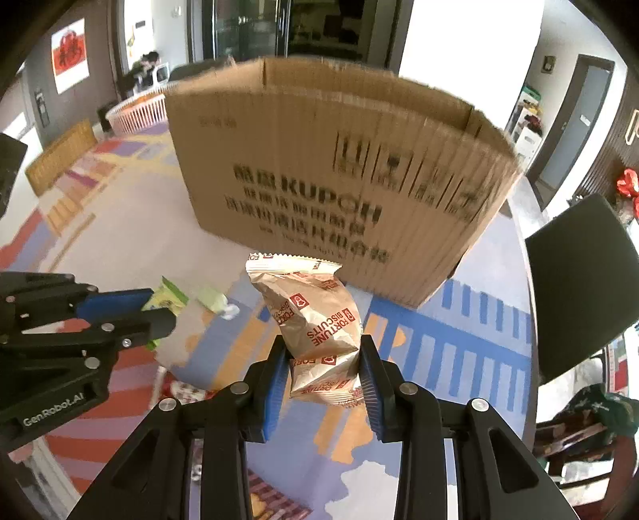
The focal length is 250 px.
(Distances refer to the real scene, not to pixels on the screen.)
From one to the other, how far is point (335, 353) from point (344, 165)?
0.302 ft

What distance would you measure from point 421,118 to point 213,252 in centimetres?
20.8

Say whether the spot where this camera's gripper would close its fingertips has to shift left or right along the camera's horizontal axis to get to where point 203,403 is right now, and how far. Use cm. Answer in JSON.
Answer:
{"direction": "left", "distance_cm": 4.2}

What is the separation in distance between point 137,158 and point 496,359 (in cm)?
61.8

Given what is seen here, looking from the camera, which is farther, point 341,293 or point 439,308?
point 439,308

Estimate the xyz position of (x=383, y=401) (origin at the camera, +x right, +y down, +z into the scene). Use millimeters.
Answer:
(19, 40, 69)

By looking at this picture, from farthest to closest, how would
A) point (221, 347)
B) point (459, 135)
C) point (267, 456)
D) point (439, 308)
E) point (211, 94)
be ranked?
1. point (439, 308)
2. point (221, 347)
3. point (267, 456)
4. point (211, 94)
5. point (459, 135)

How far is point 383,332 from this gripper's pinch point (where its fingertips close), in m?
0.081

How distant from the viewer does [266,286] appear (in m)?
0.097

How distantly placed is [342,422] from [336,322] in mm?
102

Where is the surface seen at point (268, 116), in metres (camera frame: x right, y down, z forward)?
(-0.029, -0.085, 0.109)

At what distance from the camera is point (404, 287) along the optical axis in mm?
183

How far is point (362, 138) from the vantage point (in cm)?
10.4

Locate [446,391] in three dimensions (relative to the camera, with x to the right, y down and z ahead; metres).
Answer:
(0.100, 0.094, 0.167)

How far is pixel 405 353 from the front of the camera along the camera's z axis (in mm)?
184

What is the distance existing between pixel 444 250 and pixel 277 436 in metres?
0.165

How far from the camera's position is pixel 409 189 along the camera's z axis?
11.5 centimetres

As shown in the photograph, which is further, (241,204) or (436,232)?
(241,204)

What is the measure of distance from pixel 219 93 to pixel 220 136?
3.1cm

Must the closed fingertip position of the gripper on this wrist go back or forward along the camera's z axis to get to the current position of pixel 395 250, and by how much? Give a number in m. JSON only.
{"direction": "forward", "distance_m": 0.026}

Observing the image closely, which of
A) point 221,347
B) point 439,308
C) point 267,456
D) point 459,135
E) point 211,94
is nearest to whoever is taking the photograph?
point 459,135

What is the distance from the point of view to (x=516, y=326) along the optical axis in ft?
0.663

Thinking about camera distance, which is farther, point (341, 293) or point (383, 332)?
point (383, 332)

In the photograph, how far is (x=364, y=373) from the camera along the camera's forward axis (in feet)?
0.294

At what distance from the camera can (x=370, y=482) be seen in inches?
4.97

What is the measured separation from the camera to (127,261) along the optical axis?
207 millimetres

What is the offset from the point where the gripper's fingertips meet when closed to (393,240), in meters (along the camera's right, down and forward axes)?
(0.043, -0.058, 0.019)
